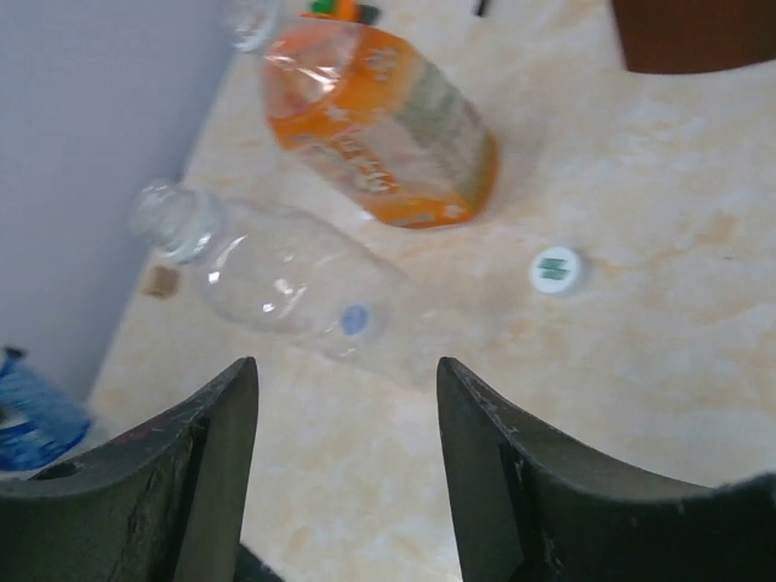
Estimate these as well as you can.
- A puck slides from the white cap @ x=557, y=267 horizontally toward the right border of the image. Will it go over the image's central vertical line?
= no
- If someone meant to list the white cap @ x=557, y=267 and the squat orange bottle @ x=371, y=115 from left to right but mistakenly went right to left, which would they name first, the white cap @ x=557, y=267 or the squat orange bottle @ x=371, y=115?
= the white cap
